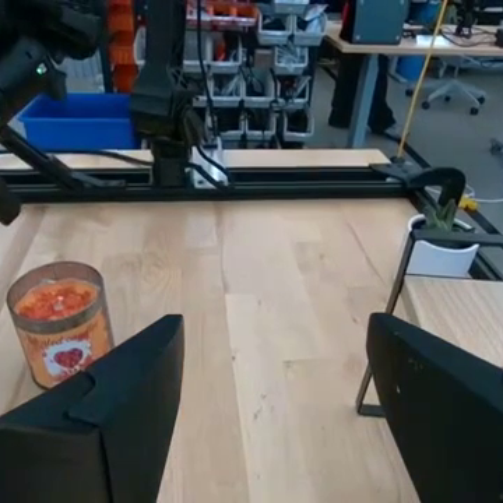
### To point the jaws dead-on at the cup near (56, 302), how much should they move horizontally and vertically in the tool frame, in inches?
Left by 6.2 inches, then down by 4.5 inches.

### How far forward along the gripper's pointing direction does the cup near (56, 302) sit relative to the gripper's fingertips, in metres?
Approximately 0.241 metres.

